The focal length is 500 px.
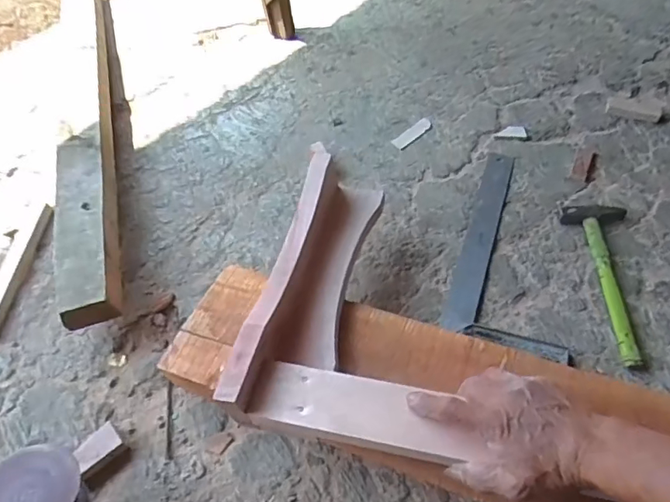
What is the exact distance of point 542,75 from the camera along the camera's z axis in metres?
0.875

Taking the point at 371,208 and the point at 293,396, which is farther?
the point at 371,208

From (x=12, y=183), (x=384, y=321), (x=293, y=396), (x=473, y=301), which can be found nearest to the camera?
(x=293, y=396)

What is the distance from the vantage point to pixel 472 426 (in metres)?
0.427

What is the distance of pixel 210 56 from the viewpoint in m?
1.038

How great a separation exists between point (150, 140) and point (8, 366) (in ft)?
1.373

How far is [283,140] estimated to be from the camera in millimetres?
873

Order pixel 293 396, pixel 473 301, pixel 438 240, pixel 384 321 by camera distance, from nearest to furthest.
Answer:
pixel 293 396 < pixel 384 321 < pixel 473 301 < pixel 438 240

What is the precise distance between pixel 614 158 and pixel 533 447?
0.539 metres

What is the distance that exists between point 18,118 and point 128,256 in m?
0.430

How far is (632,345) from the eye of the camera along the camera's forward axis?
0.563m

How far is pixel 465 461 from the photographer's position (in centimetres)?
43.1

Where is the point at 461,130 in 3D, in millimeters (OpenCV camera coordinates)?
(212, -201, 826)

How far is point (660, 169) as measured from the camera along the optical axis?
72.7cm

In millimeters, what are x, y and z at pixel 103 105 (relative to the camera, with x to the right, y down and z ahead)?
(-399, -252, 913)

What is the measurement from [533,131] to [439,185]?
0.195m

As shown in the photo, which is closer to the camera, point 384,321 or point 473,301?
point 384,321

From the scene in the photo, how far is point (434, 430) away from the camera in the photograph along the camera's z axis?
0.448 meters

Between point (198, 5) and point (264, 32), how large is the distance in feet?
0.754

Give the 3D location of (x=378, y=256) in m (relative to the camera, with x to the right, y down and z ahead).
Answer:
(0.062, 0.007, 0.711)

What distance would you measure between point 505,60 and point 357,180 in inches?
15.50

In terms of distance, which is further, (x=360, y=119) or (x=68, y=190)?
(x=360, y=119)

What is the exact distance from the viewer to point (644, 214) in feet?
2.247
